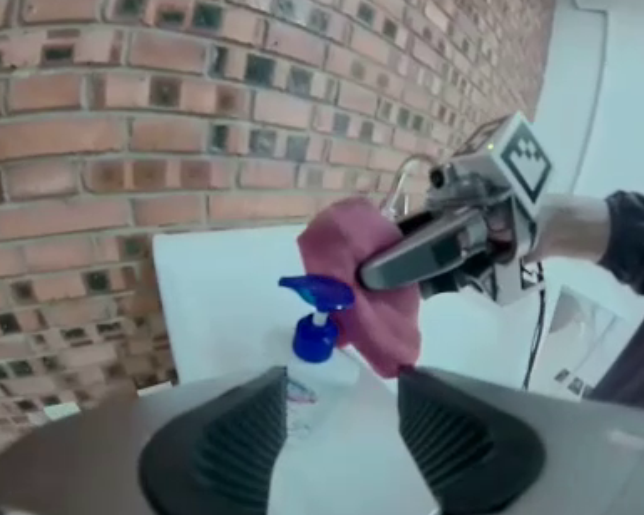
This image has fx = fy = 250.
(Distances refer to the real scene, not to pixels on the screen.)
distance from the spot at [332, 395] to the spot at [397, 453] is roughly 4.7 inches
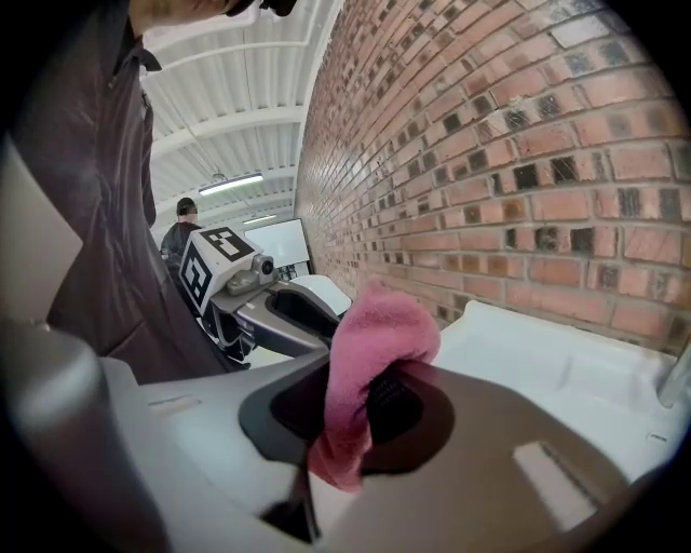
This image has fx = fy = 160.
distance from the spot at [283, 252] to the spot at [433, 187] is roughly 139.1 inches
